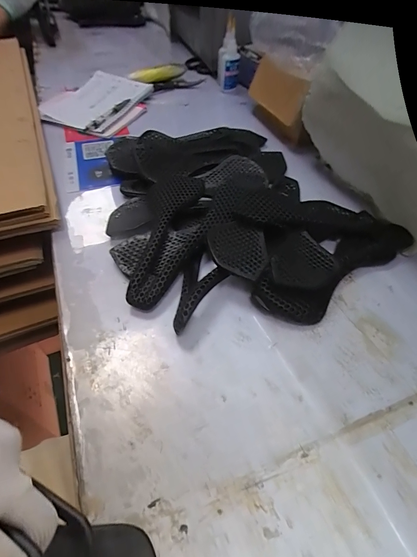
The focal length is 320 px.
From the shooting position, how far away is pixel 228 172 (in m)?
0.504

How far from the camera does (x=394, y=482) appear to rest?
260 mm

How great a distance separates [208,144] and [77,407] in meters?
0.463

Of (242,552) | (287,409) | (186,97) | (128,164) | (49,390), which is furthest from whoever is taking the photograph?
(49,390)

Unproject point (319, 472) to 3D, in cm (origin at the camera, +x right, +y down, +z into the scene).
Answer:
(9.3, 16.2, 26.4)

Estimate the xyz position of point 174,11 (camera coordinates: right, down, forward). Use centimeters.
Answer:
(-8.0, -62.6, 74.1)

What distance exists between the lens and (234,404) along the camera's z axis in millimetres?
298

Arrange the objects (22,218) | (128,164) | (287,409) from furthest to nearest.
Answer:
1. (128,164)
2. (22,218)
3. (287,409)

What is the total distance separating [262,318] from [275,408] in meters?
0.099

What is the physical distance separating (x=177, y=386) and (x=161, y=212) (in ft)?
0.742

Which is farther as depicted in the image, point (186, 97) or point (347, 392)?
point (186, 97)

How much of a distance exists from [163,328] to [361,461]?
219 mm

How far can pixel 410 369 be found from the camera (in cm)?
32.5

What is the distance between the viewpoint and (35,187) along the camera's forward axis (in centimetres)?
76.7

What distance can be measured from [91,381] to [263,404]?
16.8 centimetres

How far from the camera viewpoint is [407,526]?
241mm

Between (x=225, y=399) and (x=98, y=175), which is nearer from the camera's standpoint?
(x=225, y=399)

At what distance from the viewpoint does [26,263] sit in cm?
45.7

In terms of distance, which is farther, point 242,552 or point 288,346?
point 288,346

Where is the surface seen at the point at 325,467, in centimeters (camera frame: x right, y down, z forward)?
(9.9, 15.9, 26.7)

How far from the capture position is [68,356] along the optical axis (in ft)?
1.066

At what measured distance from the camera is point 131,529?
226 mm

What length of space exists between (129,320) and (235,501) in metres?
0.200
